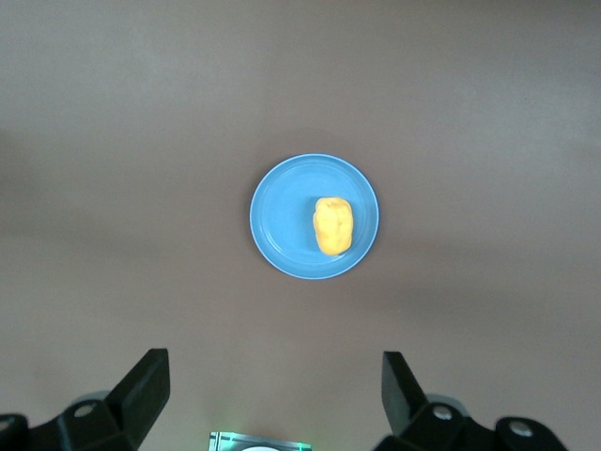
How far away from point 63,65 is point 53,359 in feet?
1.64

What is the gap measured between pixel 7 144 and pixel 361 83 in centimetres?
55.0

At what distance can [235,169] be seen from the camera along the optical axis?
0.56 metres

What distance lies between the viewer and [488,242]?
0.59 metres

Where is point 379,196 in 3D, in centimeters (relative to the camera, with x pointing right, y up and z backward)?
(12.1, 4.7, -57.1)

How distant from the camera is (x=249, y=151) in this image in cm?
55.7

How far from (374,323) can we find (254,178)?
317 millimetres

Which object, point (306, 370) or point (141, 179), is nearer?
point (141, 179)

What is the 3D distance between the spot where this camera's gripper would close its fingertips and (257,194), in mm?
411

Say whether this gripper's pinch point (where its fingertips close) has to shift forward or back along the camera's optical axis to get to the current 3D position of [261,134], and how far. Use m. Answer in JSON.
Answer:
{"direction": "forward", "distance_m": 0.387}

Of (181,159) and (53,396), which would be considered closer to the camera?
(181,159)

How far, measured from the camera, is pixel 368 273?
0.60m

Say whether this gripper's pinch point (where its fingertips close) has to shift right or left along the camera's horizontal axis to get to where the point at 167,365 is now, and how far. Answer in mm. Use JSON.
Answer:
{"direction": "left", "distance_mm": 47}

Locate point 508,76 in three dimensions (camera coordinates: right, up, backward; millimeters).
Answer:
(301, 220, -527)

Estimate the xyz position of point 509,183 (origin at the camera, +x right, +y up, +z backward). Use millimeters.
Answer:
(323, 68, -564)

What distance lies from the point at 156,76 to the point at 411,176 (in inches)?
16.22

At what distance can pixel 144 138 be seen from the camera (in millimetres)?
554

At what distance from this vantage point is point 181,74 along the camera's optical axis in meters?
0.53

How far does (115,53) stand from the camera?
0.53m

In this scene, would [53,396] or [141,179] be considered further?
[53,396]

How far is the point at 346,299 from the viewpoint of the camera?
613mm

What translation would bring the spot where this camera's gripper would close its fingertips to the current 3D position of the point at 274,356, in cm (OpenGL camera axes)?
(-3.9, -16.9, -47.8)

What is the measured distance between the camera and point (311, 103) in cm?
53.9

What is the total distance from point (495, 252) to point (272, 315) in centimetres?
38.3

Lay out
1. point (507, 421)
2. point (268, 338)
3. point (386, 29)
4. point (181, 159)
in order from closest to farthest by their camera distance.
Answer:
point (507, 421) < point (386, 29) < point (181, 159) < point (268, 338)

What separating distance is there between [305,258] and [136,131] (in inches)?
12.89

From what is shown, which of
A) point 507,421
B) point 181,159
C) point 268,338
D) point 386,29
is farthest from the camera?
point 268,338
